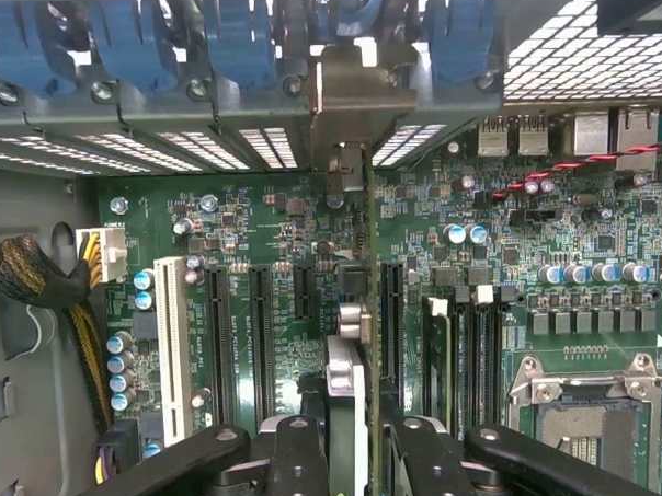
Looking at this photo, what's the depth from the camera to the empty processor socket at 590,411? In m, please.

Approximately 0.210 m.

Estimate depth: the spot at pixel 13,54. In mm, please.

77 mm.

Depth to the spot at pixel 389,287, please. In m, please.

About 0.201 m from the camera.

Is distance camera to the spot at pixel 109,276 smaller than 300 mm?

Yep

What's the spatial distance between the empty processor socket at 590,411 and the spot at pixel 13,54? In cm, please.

Best guess: 25.5 cm.

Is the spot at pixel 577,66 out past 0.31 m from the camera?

Nope

